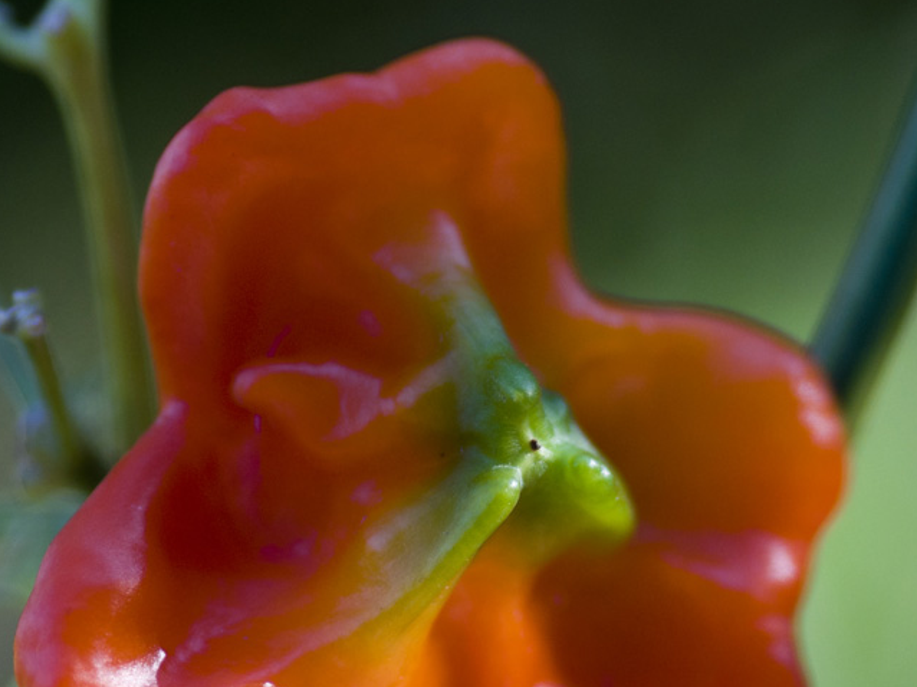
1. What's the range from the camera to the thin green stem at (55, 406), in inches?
5.3 inches or so.
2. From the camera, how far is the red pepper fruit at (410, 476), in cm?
Depth: 12.6 centimeters.
